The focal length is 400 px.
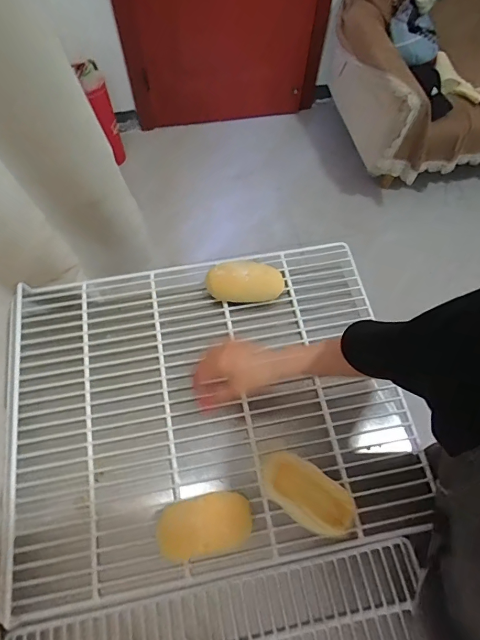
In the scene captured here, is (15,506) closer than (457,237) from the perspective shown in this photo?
Yes

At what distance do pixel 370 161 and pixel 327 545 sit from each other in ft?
4.32

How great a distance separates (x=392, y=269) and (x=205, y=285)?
1342 millimetres

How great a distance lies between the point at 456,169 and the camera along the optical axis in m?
1.48

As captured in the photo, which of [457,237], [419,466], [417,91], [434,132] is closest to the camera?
[419,466]

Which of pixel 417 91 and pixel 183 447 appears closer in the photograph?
pixel 183 447

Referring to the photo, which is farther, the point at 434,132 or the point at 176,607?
the point at 434,132

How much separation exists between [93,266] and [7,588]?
1.840 feet

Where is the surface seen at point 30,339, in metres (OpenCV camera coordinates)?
(-0.341, 0.031, 0.651)

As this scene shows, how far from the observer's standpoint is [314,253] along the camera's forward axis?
735mm

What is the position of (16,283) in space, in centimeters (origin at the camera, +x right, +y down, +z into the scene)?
(-36.9, -6.0, 65.7)

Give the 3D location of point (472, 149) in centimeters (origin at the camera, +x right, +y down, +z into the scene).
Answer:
(82.7, -60.6, 142.8)

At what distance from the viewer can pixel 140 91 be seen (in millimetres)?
1677

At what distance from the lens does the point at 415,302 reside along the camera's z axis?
1.85 metres

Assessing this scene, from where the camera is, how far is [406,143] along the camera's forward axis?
4.525ft

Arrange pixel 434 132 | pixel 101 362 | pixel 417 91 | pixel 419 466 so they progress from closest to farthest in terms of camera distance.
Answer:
pixel 419 466, pixel 101 362, pixel 417 91, pixel 434 132

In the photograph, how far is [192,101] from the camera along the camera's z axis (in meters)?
1.74

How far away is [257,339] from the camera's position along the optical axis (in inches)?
26.66

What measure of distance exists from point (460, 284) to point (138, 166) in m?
1.54

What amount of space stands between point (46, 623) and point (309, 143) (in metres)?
1.76

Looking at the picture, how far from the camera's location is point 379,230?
68.01 inches

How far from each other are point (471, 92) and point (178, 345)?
1.36m

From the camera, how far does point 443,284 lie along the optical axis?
5.938 ft
